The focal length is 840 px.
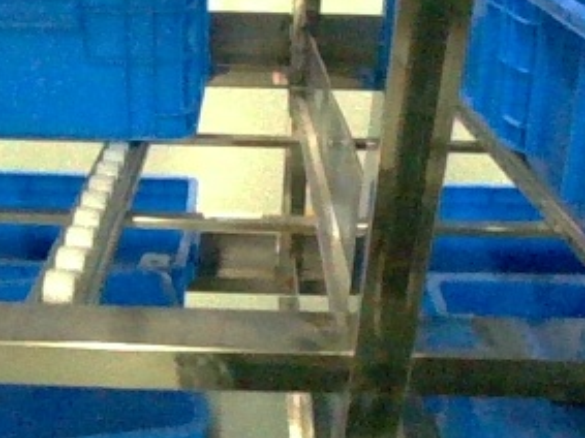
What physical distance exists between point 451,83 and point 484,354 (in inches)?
7.95

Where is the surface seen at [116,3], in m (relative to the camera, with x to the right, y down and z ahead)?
(-0.164, -0.202, 0.754)

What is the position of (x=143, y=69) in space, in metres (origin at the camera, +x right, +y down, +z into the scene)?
(-0.144, -0.145, 0.787)

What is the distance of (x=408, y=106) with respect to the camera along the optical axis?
43.2 centimetres

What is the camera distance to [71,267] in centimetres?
61.8

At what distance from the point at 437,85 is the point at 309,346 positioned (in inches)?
8.02

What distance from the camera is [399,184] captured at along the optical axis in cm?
46.0

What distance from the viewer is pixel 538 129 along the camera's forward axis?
0.77 m

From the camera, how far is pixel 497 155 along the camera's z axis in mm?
867

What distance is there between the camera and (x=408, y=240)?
48.2 cm

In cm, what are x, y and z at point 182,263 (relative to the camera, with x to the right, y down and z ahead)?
(-14.8, 5.8, 112.2)

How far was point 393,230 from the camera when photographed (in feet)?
1.57

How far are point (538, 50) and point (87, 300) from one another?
0.45 metres

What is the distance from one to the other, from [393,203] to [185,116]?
402 millimetres

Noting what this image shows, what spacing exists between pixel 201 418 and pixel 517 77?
45.0cm

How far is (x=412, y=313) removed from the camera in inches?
20.34

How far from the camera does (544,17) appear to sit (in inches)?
28.98
